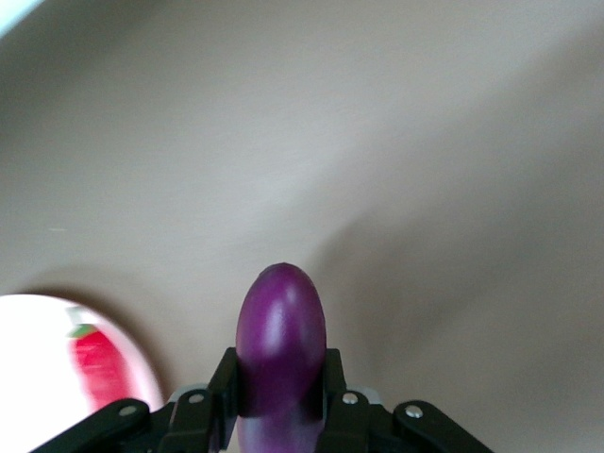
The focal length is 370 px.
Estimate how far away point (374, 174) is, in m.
0.28
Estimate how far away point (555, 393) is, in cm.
28.7
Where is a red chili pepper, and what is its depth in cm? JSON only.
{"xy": [99, 362], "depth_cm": 27.7}
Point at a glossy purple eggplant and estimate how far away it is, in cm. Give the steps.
Position in the image: (281, 320)
Opposite edges: (238, 358), (324, 358)
Size in the image = 324 − 238 = 86 px
Physical size ≈ 3.3 cm
Depth = focal length × physical size / size in the image = 370 × 3.3 / 86 = 14.2 cm
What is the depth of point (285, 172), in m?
0.28
